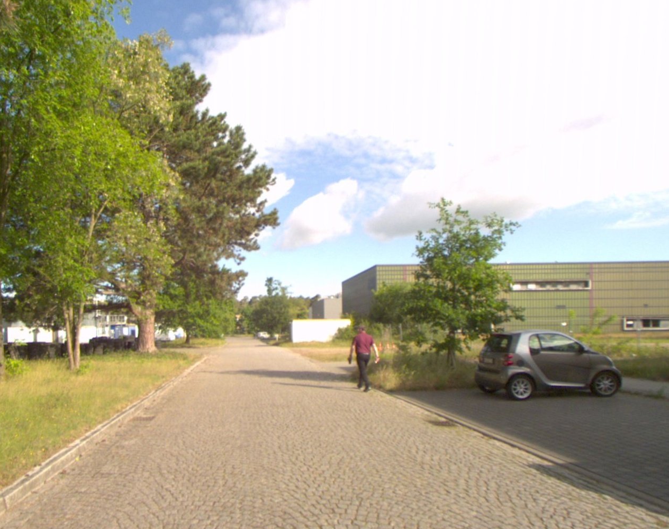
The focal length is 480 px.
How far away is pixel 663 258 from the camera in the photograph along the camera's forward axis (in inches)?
2997

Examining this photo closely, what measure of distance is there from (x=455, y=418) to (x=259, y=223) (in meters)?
19.0

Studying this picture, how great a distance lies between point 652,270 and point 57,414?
271 ft

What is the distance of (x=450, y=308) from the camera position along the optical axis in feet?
47.8

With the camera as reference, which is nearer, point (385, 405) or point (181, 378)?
point (385, 405)

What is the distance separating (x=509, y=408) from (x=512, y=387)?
47 centimetres

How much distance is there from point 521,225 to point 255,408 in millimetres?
9679

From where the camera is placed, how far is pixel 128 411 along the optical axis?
9.09 m

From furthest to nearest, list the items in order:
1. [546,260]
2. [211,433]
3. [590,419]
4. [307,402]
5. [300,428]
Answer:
[546,260] → [307,402] → [590,419] → [300,428] → [211,433]

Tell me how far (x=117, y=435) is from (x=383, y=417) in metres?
5.11

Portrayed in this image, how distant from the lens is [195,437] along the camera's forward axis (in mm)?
7288

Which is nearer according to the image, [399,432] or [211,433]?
[211,433]

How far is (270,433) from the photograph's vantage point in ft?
24.9

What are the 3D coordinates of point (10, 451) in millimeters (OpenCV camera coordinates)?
(-3988, 2258, 5040)

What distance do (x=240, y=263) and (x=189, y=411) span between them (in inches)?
703

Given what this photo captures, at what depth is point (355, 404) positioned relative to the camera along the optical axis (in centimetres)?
1129

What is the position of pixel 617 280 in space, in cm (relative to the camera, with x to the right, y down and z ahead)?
(3686, 288, 7473)

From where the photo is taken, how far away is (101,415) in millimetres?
7925

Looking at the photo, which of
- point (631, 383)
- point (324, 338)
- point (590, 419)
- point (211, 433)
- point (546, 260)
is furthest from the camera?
point (546, 260)

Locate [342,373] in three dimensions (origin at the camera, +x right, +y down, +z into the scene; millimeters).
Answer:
(184, 4278, 19015)

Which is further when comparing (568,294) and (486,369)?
(568,294)

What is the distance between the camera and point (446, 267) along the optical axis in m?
15.5

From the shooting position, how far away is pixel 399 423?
9169mm
